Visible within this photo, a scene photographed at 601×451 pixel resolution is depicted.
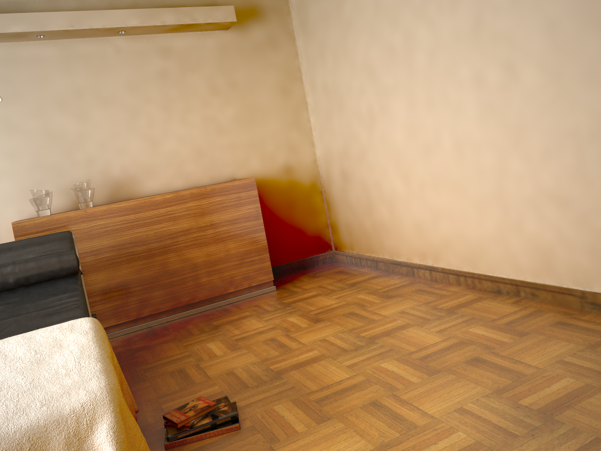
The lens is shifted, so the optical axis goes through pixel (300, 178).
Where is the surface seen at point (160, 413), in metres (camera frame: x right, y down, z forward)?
(-0.60, 1.00, 2.21)

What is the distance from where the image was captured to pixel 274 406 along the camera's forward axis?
2086 millimetres

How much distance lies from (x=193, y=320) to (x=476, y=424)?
232 centimetres

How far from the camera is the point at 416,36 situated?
10.7 ft

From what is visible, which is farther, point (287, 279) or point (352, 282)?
point (287, 279)

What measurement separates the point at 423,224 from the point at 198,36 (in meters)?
2.39

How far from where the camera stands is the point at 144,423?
2.14 m

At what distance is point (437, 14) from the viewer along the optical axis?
10.0 ft

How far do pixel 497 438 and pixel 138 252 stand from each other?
105 inches

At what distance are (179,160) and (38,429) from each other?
2.87 metres

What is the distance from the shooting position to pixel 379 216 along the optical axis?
13.1 ft

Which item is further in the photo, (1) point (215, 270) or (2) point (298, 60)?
(2) point (298, 60)

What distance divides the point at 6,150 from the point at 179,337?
72.5 inches

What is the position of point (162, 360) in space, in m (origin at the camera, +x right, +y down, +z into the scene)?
(-0.76, 1.01, 2.88)

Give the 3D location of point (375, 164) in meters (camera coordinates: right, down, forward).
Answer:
(0.57, -0.11, 3.90)

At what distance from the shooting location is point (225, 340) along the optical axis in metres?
3.03

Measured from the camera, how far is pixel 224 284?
12.7 ft

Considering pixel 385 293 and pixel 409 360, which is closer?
pixel 409 360

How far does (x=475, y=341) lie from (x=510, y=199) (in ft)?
2.74

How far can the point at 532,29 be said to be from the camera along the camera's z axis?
2.50 meters

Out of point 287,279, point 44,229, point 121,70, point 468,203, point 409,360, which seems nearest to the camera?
point 409,360

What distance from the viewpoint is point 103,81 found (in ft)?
13.1

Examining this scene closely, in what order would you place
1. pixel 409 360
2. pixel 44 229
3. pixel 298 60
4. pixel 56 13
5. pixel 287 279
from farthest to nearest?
1. pixel 298 60
2. pixel 287 279
3. pixel 56 13
4. pixel 44 229
5. pixel 409 360
